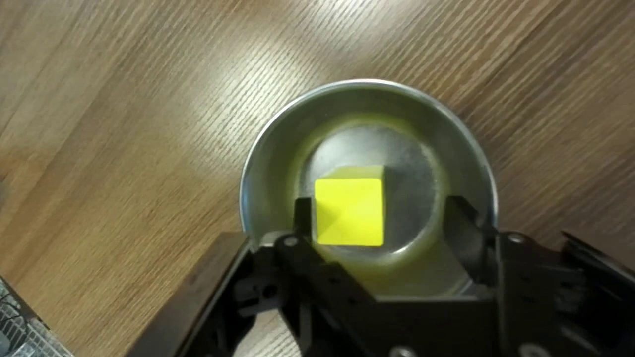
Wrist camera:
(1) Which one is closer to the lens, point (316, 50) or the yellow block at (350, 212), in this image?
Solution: The yellow block at (350, 212)
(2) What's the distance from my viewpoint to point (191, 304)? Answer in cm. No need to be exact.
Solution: 9 centimetres
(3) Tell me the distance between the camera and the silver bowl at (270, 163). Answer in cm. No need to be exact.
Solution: 20 centimetres
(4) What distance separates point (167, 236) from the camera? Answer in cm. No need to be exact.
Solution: 26 centimetres
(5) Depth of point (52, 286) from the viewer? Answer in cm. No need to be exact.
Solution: 29 centimetres
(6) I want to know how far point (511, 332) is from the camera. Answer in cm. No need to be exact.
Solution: 8 centimetres
